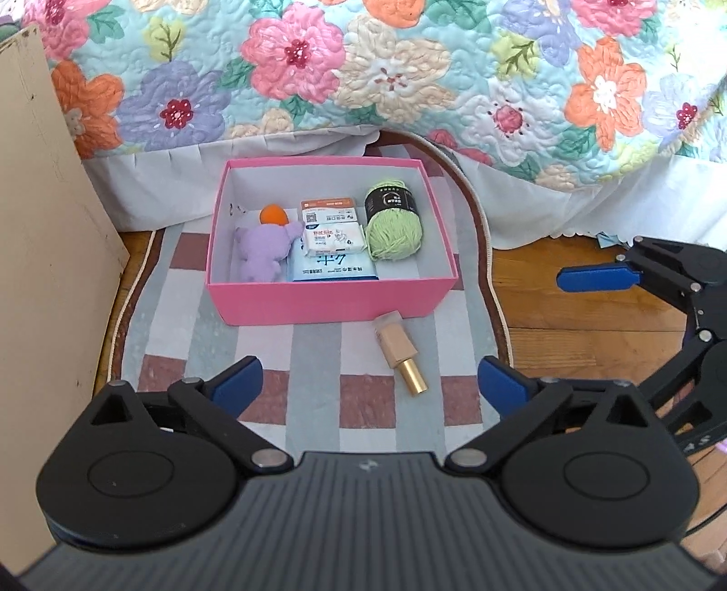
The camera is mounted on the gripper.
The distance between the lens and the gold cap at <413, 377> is 40 centimetres.
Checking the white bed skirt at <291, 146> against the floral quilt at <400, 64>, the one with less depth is the floral quilt.
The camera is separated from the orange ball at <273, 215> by 47 centimetres.
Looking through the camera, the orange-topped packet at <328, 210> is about 50 centimetres away.
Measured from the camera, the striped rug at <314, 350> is 42 centimetres away.
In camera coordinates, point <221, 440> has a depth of 6 centimetres.
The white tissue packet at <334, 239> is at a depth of 46 centimetres.
